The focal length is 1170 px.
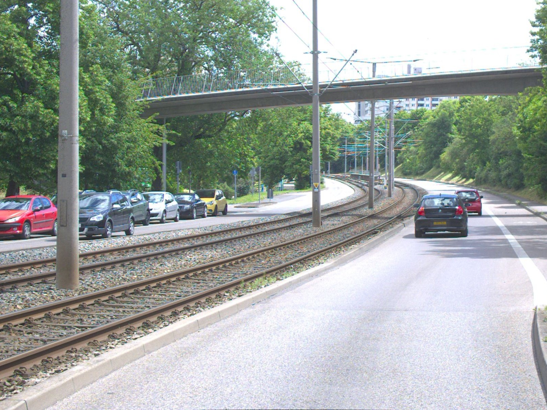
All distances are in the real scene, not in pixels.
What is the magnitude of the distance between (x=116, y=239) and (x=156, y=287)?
13791 millimetres

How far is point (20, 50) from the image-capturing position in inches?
1769

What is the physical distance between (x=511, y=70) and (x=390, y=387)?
54933mm

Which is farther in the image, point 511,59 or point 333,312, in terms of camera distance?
point 511,59

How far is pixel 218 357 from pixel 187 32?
6291 cm

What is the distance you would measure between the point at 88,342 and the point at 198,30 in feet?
197

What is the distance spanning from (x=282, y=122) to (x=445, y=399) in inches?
2777

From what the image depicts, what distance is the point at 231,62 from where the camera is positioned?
73999 mm

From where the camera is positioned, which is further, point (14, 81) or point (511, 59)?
point (511, 59)

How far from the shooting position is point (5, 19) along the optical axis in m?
46.9

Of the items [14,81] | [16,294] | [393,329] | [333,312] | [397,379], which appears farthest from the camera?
[14,81]

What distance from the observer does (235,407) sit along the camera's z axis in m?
8.12

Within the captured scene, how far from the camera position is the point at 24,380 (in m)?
10.1

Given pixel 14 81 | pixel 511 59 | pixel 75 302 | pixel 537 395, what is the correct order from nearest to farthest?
1. pixel 537 395
2. pixel 75 302
3. pixel 14 81
4. pixel 511 59

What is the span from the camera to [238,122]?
78241mm

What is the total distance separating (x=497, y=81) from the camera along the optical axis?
209ft

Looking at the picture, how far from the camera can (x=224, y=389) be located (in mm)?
8854

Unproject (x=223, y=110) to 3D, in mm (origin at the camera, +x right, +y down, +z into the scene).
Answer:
(-2930, -5529, 68793)

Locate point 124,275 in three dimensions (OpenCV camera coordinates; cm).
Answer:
(-278, 131, 2193)

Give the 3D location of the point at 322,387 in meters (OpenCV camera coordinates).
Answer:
(0.38, 1.38, 8.93)

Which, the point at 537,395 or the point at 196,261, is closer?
the point at 537,395

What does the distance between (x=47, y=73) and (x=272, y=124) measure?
34.5 metres

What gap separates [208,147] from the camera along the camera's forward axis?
7701cm
